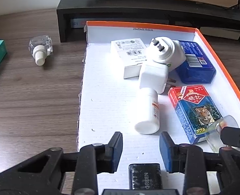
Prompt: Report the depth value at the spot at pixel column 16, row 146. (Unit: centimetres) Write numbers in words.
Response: Twenty-two centimetres

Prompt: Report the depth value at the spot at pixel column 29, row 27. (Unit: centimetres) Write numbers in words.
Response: Forty-two centimetres

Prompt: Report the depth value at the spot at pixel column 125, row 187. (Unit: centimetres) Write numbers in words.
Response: Twenty centimetres

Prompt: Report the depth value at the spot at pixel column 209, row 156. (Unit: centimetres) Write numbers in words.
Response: Nine centimetres

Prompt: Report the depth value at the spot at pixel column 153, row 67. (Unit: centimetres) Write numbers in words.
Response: Twenty-seven centimetres

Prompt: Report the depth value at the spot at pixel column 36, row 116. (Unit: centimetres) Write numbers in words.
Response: Twenty-six centimetres

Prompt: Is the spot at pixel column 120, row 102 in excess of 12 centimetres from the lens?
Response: Yes

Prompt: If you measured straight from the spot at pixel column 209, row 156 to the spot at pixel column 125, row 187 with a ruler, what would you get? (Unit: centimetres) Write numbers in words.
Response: Thirteen centimetres

